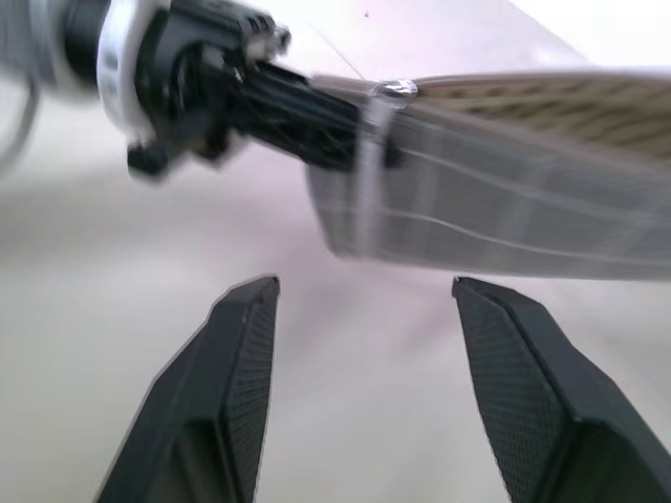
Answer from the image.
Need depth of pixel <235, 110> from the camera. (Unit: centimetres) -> That's 16.3 cm.
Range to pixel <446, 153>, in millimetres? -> 155 mm, roughly.
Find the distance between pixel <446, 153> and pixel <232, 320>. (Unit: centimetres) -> That's roughly 11.4 cm.
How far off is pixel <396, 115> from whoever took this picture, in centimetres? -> About 14.9 cm.
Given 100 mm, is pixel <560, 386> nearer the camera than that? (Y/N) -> Y
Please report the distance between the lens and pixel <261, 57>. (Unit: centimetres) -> Depth: 16.8 cm.
